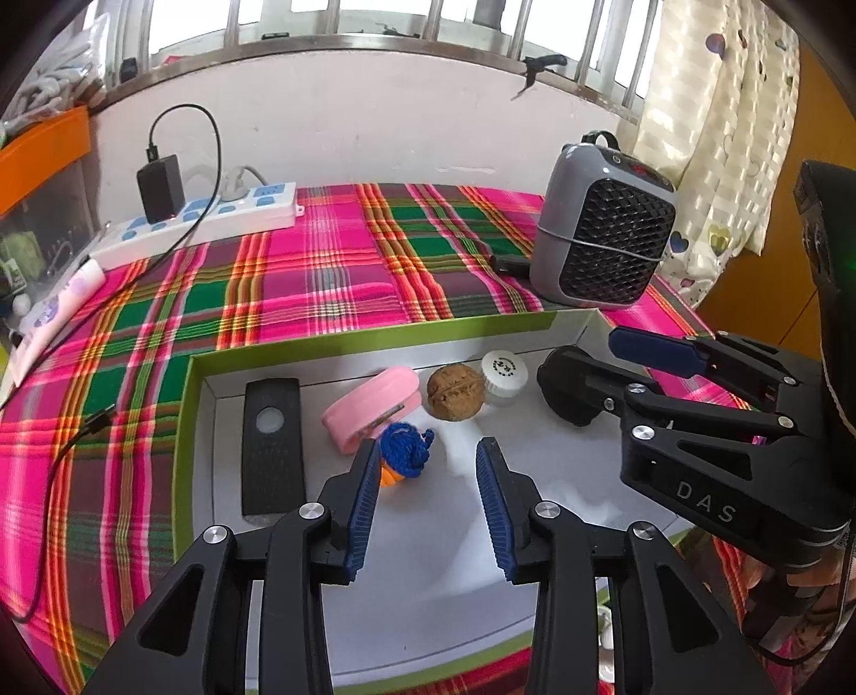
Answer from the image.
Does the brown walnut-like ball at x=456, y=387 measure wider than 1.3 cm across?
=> Yes
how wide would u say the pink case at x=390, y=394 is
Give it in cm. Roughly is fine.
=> 2
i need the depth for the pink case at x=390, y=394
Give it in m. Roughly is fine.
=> 0.14
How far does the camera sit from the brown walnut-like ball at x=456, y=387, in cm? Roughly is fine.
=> 15
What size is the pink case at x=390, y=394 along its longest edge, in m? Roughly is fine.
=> 0.05
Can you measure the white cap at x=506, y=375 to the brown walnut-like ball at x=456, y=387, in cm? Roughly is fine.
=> 3
